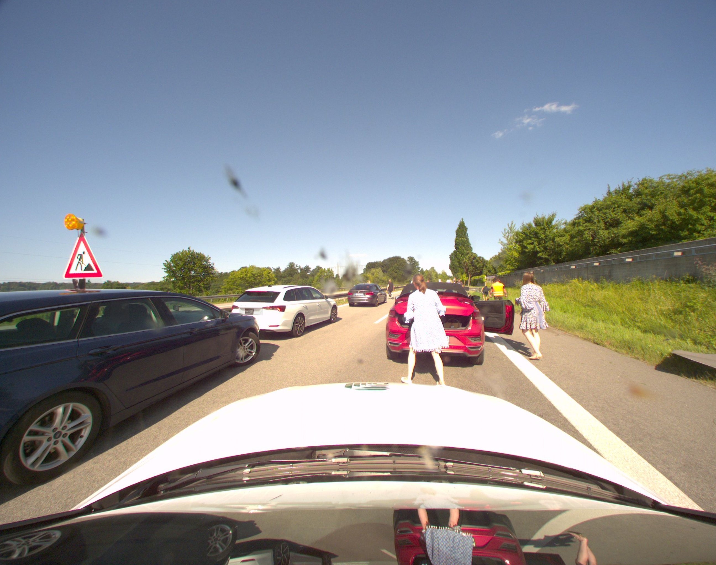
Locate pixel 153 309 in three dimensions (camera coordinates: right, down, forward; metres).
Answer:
(-2.66, 0.36, 3.40)

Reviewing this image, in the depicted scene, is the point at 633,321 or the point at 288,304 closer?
the point at 288,304

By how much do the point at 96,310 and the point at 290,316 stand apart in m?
4.53

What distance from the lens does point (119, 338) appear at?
107 inches

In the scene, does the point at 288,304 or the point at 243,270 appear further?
the point at 243,270

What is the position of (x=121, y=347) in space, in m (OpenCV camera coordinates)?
(-2.43, 0.67, 2.70)

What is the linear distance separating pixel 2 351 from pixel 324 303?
296 inches

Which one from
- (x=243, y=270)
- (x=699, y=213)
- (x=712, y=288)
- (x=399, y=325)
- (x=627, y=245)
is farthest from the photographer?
(x=243, y=270)

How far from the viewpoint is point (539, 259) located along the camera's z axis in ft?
84.3

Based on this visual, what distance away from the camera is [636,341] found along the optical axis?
5861 millimetres

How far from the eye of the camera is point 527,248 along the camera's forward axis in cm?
2562

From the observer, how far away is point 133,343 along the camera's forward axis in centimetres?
281

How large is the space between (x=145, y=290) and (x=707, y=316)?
1250 cm

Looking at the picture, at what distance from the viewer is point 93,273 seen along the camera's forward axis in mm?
6045

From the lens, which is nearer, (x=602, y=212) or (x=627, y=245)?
(x=627, y=245)

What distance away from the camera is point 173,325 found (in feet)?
11.1

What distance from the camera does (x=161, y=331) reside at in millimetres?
3165

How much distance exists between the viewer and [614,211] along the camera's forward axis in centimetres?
1569

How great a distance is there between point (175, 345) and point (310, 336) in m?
4.41

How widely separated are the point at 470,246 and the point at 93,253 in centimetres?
6011

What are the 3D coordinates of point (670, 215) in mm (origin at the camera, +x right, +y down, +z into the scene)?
(12974, -2752, 11310)

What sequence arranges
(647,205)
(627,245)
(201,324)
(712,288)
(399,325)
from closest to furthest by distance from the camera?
1. (201,324)
2. (399,325)
3. (712,288)
4. (627,245)
5. (647,205)

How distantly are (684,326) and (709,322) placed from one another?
45 centimetres
